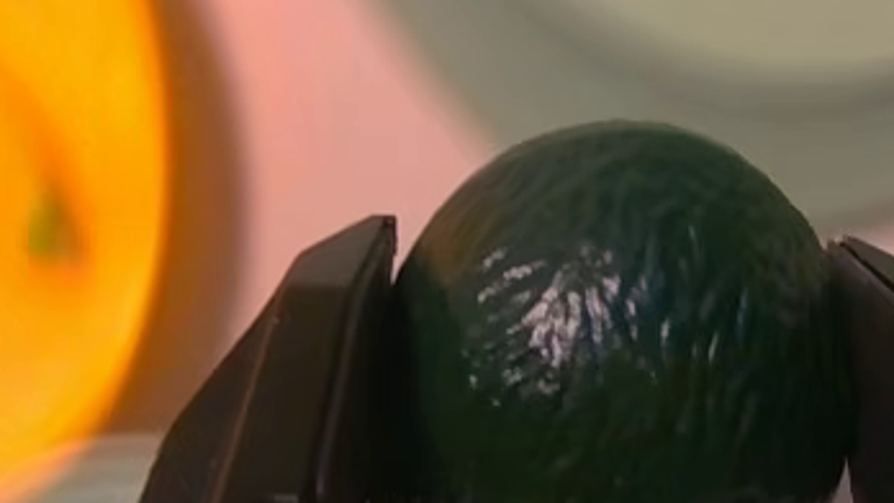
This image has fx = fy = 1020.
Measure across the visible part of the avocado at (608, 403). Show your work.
True size ~ 5.0 cm
Edges: (391, 395), (850, 412)
Apparent size = sqrt((850 - 391)**2 + (412 - 395)**2) = 459 px
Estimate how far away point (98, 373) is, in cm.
22.8
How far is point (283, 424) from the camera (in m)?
0.088
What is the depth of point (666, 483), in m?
0.100
